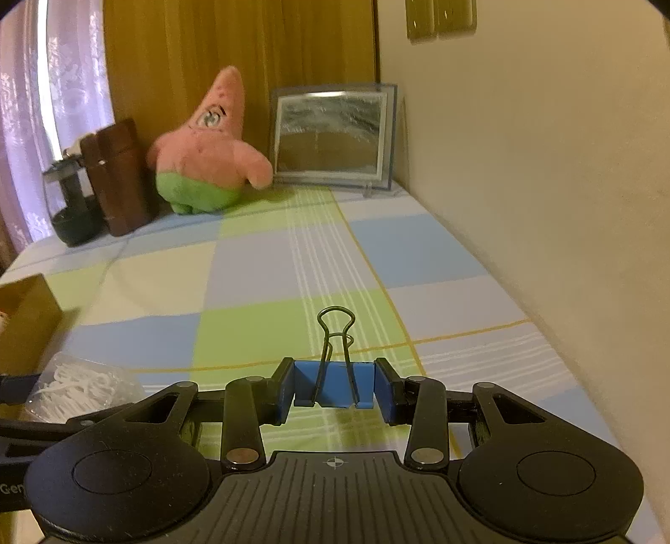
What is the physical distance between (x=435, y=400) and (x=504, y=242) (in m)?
0.249

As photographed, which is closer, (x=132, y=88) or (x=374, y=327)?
(x=374, y=327)

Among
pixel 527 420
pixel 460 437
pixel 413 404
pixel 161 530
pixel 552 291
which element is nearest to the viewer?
pixel 161 530

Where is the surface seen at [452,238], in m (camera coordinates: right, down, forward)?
(0.141, -0.042, 0.361)

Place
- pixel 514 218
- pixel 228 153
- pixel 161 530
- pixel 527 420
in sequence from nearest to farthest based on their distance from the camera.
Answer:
pixel 161 530 < pixel 527 420 < pixel 514 218 < pixel 228 153

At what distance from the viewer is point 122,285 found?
33.0 cm

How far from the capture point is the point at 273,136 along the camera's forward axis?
19.84 inches

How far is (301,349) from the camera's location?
0.778 ft

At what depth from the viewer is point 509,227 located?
26.5 centimetres

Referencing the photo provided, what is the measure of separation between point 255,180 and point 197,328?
0.266 metres

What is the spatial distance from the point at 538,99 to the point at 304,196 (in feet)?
1.214

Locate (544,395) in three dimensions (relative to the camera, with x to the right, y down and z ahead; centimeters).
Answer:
(15.2, 8.6, 17.8)

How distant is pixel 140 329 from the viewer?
0.264 m

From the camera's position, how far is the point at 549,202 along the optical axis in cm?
20.6

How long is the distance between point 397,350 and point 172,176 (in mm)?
406

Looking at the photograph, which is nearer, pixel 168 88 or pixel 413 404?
pixel 413 404

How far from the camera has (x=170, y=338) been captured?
252 millimetres

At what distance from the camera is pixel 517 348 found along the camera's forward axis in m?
0.217

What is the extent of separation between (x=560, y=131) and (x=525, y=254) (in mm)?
117

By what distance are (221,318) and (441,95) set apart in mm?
356

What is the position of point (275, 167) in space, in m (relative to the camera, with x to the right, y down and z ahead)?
(-0.103, -0.181, 0.520)

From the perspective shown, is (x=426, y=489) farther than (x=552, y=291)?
No

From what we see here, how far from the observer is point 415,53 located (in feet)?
1.181
